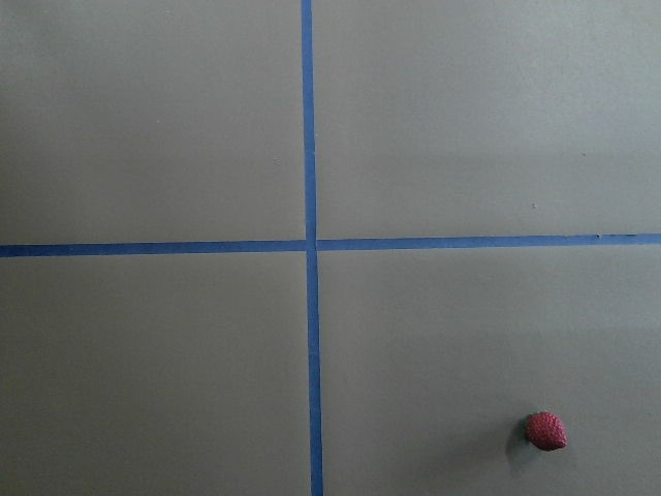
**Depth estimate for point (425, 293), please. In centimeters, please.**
Depth: 42.5 centimeters.

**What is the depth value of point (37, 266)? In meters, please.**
0.405 meters.

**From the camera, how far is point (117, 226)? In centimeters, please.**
41.3 centimeters or so.

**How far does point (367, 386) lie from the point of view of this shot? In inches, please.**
16.2 inches or so.

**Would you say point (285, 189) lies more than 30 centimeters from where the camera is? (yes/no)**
Yes.

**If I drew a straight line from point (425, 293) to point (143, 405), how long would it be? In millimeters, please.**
Best guess: 257 millimeters.

